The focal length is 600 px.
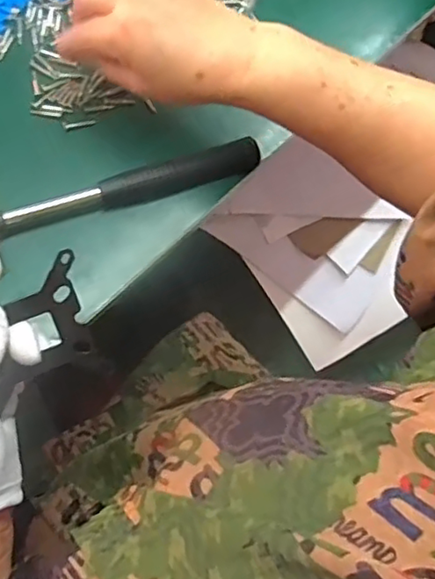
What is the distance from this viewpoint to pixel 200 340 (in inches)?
23.94

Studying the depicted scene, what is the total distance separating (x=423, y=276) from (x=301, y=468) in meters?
0.185

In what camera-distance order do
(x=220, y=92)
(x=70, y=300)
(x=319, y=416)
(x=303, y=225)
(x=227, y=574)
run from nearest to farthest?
(x=227, y=574), (x=319, y=416), (x=70, y=300), (x=220, y=92), (x=303, y=225)

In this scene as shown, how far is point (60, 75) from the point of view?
0.476m

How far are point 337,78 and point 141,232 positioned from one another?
181mm

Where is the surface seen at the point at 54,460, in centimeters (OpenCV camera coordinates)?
(-14.1, 14.6, 51.4)

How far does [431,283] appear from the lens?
1.338 feet

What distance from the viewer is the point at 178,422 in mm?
354

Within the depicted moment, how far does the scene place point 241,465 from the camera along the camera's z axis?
298 millimetres

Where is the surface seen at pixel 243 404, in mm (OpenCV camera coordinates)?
(13, 61, 331)

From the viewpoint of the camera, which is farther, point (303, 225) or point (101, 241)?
point (303, 225)

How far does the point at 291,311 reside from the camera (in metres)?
1.004

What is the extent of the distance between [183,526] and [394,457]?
97 mm

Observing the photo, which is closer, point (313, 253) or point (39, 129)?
point (39, 129)

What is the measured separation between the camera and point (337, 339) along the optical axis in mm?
1034

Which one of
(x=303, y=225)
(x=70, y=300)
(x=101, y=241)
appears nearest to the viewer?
(x=70, y=300)

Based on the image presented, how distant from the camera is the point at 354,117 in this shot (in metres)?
0.396

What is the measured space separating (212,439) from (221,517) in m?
0.058

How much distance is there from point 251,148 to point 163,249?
0.107 meters

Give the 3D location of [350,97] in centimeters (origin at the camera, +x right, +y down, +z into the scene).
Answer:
(8.4, -12.5, 39.0)

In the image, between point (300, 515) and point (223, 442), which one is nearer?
point (300, 515)

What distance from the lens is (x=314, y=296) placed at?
1003 millimetres

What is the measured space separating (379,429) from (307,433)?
0.120 ft
